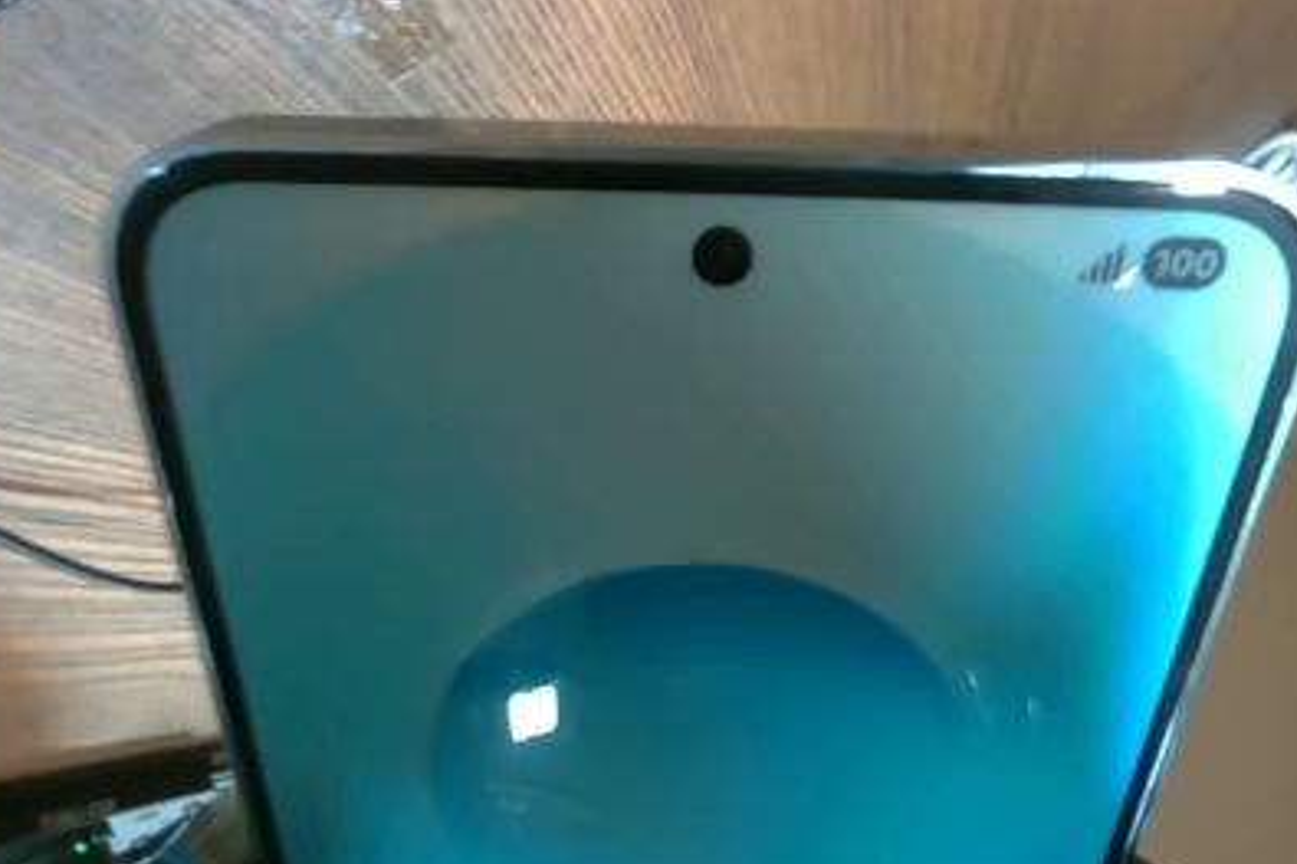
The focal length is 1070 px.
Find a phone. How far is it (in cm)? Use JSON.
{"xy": [714, 458], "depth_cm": 6.9}
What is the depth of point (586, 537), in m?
0.07
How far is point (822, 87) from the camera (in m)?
0.31
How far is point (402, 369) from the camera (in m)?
0.07
